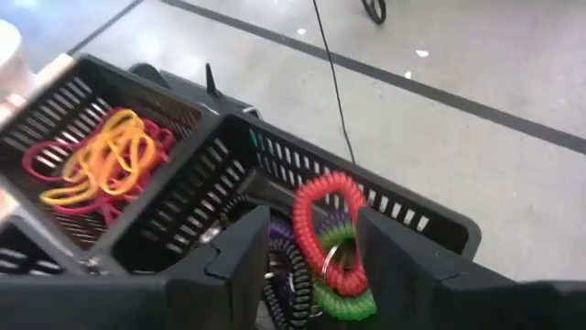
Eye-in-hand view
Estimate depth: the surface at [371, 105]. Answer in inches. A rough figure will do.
55 in
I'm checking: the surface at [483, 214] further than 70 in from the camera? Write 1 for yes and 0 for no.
0
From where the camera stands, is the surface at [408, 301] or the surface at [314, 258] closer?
the surface at [408, 301]
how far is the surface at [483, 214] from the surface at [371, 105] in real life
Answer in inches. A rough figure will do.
26 in
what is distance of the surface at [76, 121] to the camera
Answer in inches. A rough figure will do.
10 in
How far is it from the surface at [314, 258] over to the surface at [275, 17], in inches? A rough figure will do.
80 in
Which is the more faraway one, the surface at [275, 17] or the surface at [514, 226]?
the surface at [275, 17]
